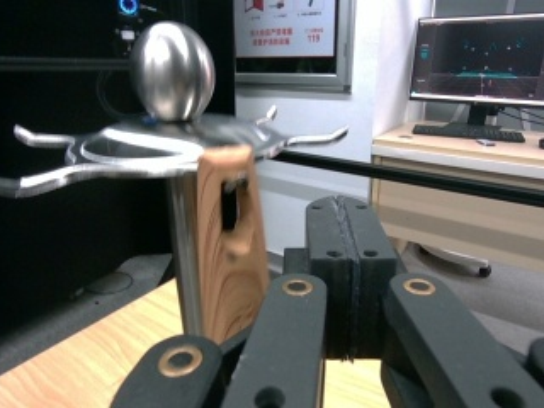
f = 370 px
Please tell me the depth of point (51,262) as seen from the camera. 1.505 m
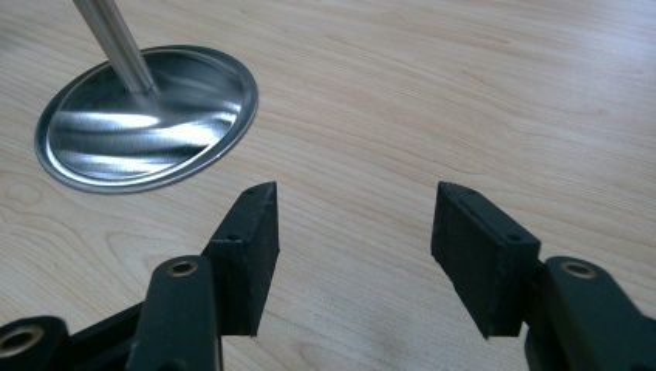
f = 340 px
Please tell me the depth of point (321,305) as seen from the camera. 0.155 m
